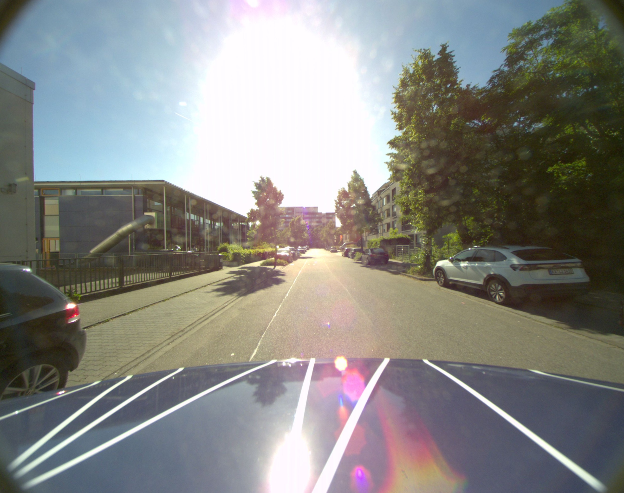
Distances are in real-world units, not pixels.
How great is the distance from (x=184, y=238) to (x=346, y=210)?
18.6 meters

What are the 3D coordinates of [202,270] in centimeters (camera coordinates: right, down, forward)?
(-639, 124, 1263)

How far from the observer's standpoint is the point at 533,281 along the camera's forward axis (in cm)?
501

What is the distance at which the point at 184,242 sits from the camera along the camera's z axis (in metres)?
25.1

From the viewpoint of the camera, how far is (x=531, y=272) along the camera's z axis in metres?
5.03

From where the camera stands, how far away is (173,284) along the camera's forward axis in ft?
32.0

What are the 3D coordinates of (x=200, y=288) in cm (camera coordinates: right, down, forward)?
(-452, 158, 877)

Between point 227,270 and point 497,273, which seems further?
point 227,270

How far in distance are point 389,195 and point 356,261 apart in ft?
83.7

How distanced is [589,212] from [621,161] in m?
1.64

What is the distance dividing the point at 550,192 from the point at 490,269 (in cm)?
721

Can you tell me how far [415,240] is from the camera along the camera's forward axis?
3164cm

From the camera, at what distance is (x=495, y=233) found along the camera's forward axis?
11.1m

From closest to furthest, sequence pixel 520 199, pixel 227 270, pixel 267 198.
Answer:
pixel 520 199 < pixel 227 270 < pixel 267 198

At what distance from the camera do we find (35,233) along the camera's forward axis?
29.3 ft

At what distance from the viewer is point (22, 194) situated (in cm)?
857

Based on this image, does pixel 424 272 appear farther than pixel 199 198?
No

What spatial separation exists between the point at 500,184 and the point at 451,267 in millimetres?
6494

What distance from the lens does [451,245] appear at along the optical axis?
14.2 m

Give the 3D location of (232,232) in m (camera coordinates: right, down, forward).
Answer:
(-12.51, -2.49, 33.91)

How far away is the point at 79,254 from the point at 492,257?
90.6 feet

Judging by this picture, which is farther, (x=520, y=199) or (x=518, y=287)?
(x=520, y=199)

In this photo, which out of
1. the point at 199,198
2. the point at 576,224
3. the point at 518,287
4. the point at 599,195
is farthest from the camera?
the point at 199,198
